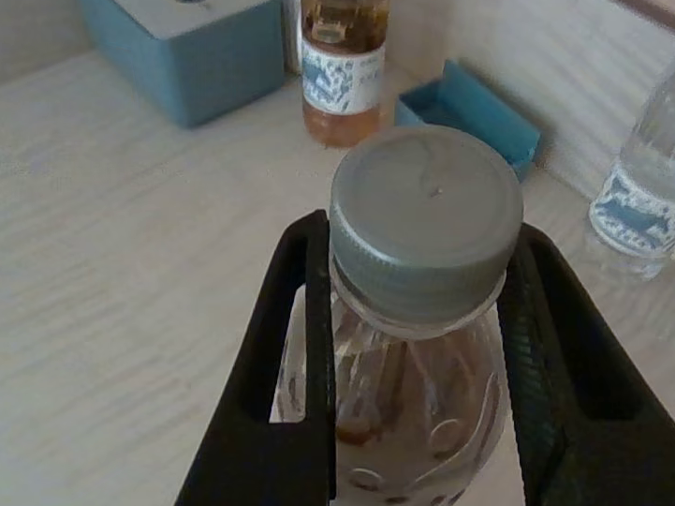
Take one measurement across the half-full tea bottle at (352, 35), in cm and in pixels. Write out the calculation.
Physical size ≈ 6.3 cm
Edges: (300, 37), (386, 34)
Size in pixels = √((386 - 300)² + (37 - 34)²) = 86 px
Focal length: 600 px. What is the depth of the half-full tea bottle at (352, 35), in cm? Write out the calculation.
Depth = focal length · physical size / size in pixels = 600 · 6.3 / 86 = 44.0 cm
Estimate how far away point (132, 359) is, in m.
0.377
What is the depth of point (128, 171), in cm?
47.7
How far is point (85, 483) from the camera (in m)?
0.330
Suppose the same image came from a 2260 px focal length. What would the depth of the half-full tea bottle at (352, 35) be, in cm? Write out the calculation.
Depth = focal length · physical size / size in pixels = 2260 · 6.3 / 86 = 165.6 cm
